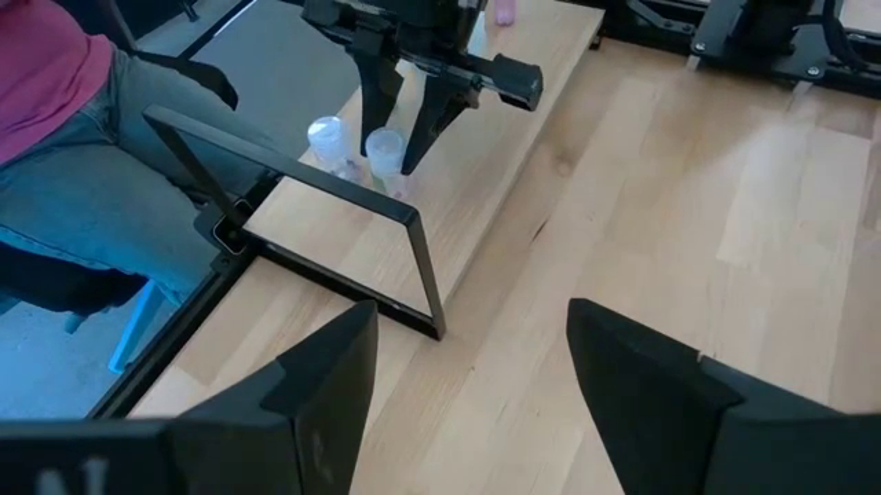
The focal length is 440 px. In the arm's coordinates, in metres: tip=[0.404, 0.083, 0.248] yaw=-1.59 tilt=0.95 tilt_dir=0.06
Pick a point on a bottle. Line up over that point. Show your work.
Bottle: pixel (328, 136)
Going straight down, the gripper lands at: (497, 460)
Error right in the image ≈ -0.121 m
Error up in the image ≈ 0.230 m
Image right, in the arm's axes = (cos(yaw), sin(yaw)) = (cos(-1.59), sin(-1.59)) = (-0.019, -1.000)
Image up, in the arm's axes = (-sin(yaw), cos(yaw)) = (1.000, -0.019)
Move = error right × image right + error up × image up = -0.121 × (-0.019, -1.000) + 0.230 × (1.000, -0.019) = (0.232, 0.117) m
Goal = tip + move = (0.404, 0.083) + (0.232, 0.117) = (0.636, 0.200) m
Length of the move = √(0.232² + 0.117²) = 0.260 m
Lined up before moving (within 0.02 m)? 0.260 ≥ 0.02, so no
